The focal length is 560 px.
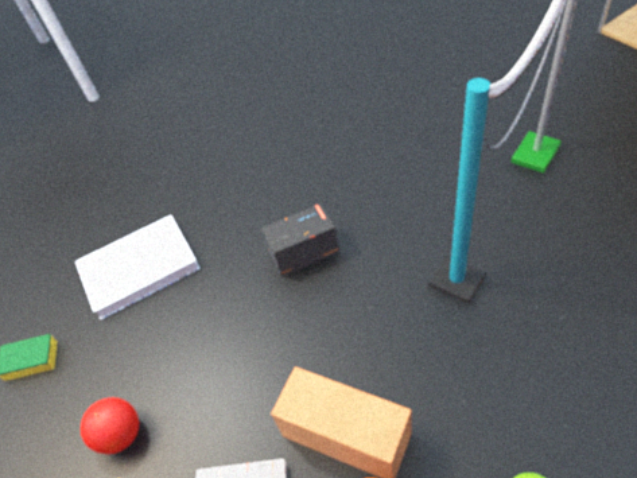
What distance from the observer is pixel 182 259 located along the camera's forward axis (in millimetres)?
1050

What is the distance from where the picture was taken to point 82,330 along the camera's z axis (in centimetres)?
101.3

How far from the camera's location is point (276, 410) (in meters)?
0.77

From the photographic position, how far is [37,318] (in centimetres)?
104.5

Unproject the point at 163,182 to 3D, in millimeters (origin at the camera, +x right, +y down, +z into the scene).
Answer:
(-337, -122, 1230)

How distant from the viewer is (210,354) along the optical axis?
3.102 ft

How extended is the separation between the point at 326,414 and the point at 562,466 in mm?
337

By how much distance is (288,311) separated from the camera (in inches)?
38.51

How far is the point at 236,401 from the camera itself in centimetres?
88.5

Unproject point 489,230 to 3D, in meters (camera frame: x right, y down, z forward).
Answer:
(0.317, -0.014, 1.028)

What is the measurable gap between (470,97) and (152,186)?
785 millimetres

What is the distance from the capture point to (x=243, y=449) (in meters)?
0.84

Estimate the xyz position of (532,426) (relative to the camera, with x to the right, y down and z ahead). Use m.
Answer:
(0.313, 0.274, 0.797)

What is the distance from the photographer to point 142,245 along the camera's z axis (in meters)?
1.08
